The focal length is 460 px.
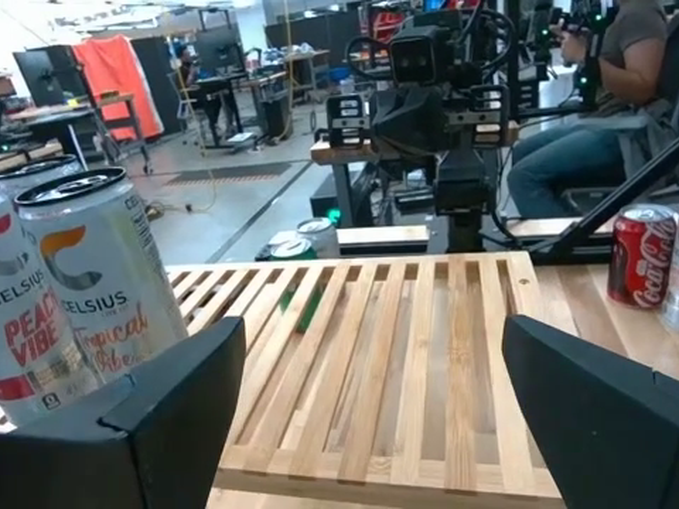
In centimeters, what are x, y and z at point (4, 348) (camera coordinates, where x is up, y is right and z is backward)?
(-5.6, -20.0, -26.9)

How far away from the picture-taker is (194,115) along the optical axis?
560.9 cm

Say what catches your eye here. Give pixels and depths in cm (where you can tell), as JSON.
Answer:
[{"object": "slats", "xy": [375, 352], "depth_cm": 32.5}, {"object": "table", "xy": [567, 228]}]

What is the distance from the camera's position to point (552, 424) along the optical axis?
87mm

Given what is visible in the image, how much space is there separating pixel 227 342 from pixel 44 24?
5.806 m

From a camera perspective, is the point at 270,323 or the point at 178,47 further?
the point at 178,47

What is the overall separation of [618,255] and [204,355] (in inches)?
24.82

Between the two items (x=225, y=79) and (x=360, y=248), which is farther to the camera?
(x=225, y=79)

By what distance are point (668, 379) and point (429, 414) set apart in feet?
0.762

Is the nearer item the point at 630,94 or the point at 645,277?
the point at 645,277

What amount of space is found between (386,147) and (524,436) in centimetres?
26.7

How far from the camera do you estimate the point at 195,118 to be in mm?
5593

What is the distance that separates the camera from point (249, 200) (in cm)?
395.7

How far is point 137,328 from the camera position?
25.0cm

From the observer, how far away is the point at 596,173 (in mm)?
1667

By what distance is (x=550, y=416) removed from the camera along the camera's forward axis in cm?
8.7

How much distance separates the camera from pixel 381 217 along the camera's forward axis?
2.730 meters

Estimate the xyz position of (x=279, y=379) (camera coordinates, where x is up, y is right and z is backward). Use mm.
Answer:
(-89, -43, -324)
